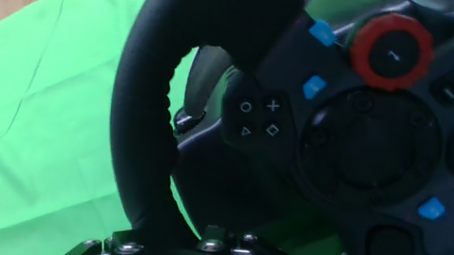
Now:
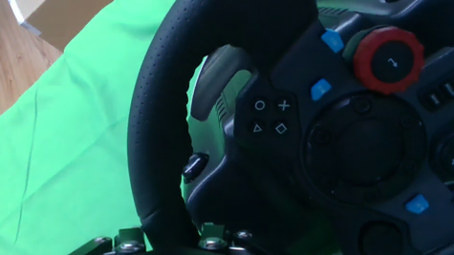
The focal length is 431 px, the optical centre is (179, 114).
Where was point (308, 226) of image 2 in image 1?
[279, 215]
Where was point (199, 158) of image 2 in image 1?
[191, 116]
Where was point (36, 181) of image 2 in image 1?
[41, 82]
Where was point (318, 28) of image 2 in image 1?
moved
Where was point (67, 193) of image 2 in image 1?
[66, 103]
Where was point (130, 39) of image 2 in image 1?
out of view
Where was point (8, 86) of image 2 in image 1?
out of view
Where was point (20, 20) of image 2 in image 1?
out of view
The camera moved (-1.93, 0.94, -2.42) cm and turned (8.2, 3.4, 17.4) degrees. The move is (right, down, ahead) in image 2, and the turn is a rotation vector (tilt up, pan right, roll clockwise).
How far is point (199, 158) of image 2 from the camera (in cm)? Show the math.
In image 1: (191, 116)
Lens distortion: small
Without the rotation = (191, 116) rotated by (-8.2, -3.4, -17.4) degrees = (175, 177)
Parallax in x = 175 − 199 = -24 px
Pixels from centre = 175 − 179 = -4 px
Depth = (focal length × move right − pixels from centre × move ahead) / parallax = (431 × (-1.93) − (-4) × (-2.42)) / (-24) = (-831.83 − 9.68) / (-24) = -841.51 / (-24) = 35.1 cm
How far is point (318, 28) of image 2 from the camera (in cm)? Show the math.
In image 1: it moved, so can't triangulate
Depth by eye ≈ 23.2 cm
